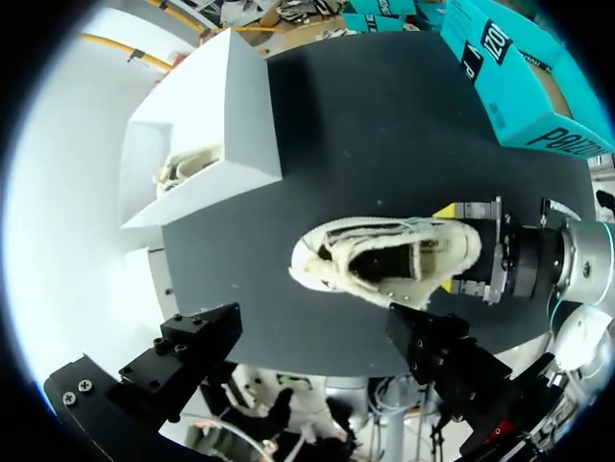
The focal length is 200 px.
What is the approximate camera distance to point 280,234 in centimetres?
33.5

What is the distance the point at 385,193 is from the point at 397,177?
0.031 m

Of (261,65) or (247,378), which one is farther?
(247,378)

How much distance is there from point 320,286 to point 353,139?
22.5cm

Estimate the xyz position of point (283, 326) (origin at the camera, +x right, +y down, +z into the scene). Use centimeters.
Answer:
(-5.5, 16.8, 35.1)

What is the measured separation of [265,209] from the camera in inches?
13.33

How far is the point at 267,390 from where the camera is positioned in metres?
1.333

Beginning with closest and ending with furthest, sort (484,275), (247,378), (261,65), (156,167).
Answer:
1. (484,275)
2. (261,65)
3. (156,167)
4. (247,378)

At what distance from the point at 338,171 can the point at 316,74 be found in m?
0.204

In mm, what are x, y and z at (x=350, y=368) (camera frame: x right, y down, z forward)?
(69, 245, 319)

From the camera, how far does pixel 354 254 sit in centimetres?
21.5

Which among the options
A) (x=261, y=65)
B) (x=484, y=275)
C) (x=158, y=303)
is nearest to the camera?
(x=484, y=275)

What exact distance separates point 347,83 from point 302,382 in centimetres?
165.7

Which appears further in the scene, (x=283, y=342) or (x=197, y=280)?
(x=197, y=280)

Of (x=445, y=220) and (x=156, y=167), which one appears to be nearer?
(x=445, y=220)

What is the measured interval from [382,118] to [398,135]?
37 millimetres

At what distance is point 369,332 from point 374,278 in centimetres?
13.2

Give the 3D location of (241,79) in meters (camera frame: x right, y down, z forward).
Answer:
(-0.106, -0.231, 0.218)

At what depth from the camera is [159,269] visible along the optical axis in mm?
790

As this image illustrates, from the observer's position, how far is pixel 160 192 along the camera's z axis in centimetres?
32.2

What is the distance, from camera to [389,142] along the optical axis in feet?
0.885

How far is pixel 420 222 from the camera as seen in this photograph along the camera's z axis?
0.728 ft

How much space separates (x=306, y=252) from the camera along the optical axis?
26.0cm
